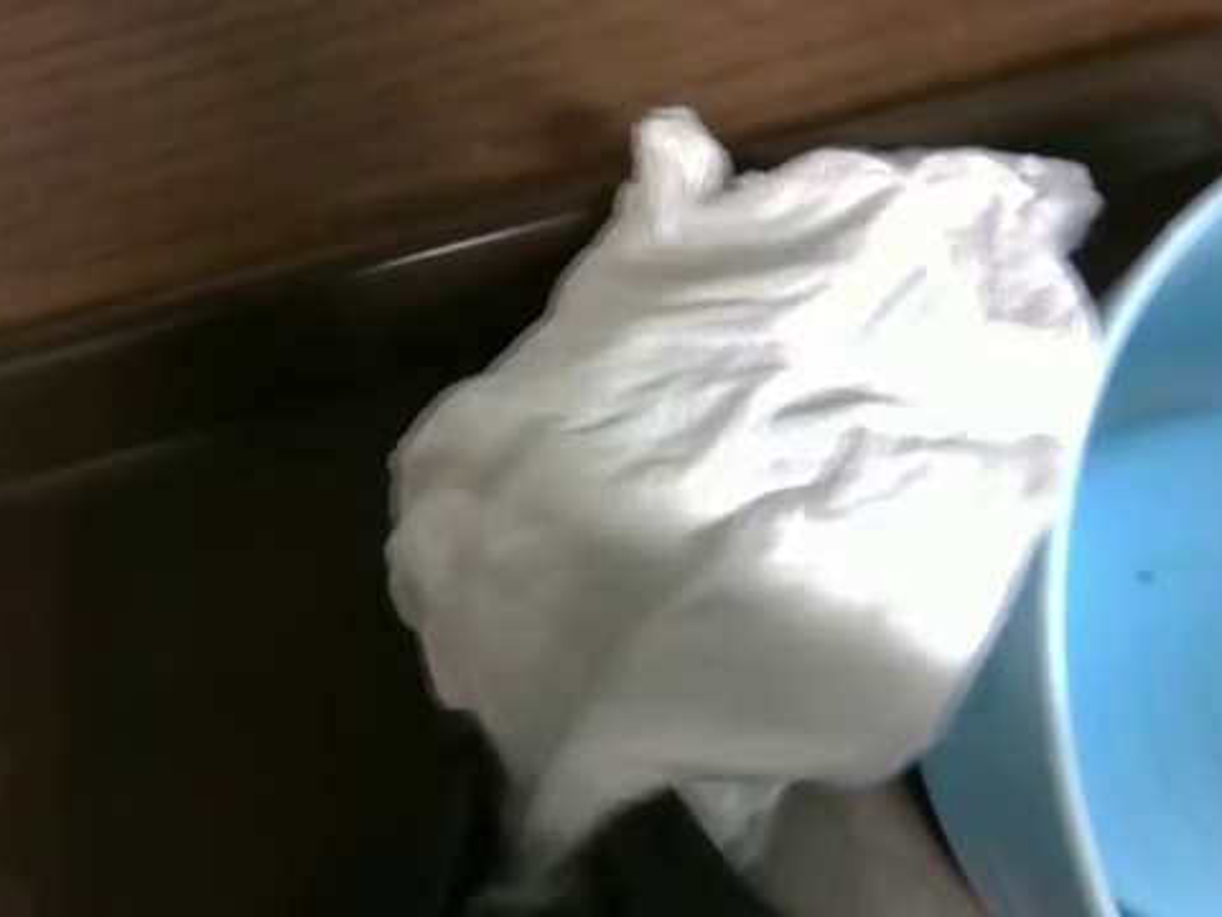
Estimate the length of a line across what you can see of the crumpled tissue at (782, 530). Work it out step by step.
Actual size ≈ 6.1 cm
Edge pixels: (393, 477), (1026, 564)
Size in pixels = √((1026 - 393)² + (564 - 477)²) = 639 px
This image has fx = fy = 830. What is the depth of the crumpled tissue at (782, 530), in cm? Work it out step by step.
Distance from the camera = focal length · actual size / size in pixels = 830 · 6.1 / 639 = 7.9 cm
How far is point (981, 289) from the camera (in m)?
0.081
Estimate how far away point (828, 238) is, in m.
0.083
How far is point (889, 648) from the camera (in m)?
0.072
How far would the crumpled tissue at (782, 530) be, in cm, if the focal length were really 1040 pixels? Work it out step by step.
Distance from the camera = focal length · actual size / size in pixels = 1040 · 6.1 / 639 = 9.9 cm
